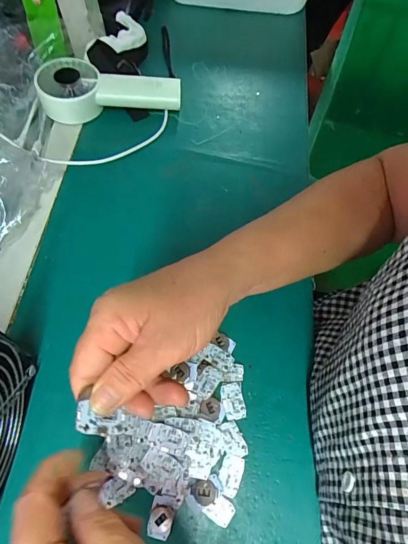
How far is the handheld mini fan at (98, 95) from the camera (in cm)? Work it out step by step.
Opposite edges: (35, 90), (181, 90)
Real span ≈ 18.9 cm
Span in pixels = 181 - 35 = 146 px
Focal length ≈ 370 px
Distance = focal length * real span / span in pixels = 370 * 18.9 / 146 = 47.9 cm
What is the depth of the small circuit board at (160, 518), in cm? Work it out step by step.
Opposite edges: (166, 496), (156, 539)
Real span ≈ 3.6 cm
Span in pixels = sqrt((166 - 156)^2 + (539 - 496)^2) = 44 px
Distance = focal length * real span / span in pixels = 370 * 3.6 / 44 = 30.3 cm
